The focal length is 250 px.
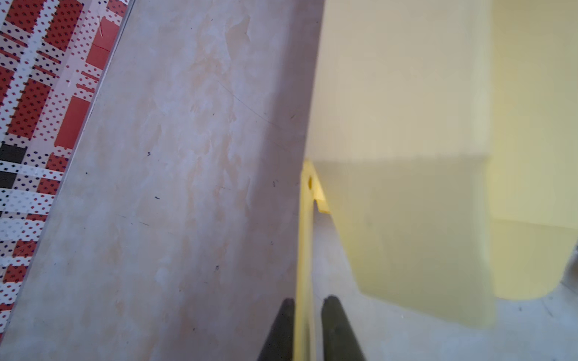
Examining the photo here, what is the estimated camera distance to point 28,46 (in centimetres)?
32.6

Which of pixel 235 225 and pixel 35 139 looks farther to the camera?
pixel 35 139

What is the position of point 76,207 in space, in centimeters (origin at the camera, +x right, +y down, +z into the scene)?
(-24.0, 2.8, 31.0)

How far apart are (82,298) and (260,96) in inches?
10.24

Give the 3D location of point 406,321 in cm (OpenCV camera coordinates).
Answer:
(6.7, 7.5, 14.0)

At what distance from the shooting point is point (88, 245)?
28.7 cm

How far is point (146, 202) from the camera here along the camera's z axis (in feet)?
0.848

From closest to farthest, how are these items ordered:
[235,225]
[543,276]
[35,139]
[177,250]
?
[543,276]
[235,225]
[177,250]
[35,139]

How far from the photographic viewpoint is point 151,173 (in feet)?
0.863

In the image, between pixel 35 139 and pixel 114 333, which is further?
pixel 35 139

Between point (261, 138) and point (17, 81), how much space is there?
0.334m

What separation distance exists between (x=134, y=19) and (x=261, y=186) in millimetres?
298

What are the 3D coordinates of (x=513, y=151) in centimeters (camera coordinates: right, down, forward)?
(11.9, -1.5, 12.3)

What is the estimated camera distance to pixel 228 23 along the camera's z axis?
0.253m

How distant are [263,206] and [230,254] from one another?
0.044 meters

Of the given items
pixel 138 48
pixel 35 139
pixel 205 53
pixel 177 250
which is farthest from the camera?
pixel 35 139

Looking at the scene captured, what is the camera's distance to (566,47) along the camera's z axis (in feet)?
0.388

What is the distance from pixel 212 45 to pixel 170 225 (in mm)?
170

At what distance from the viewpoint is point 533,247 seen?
4.52 inches

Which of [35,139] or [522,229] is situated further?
[35,139]

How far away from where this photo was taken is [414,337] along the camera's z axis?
0.451 ft

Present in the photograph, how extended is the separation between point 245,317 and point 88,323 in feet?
0.592

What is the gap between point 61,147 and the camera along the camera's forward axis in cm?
37.3
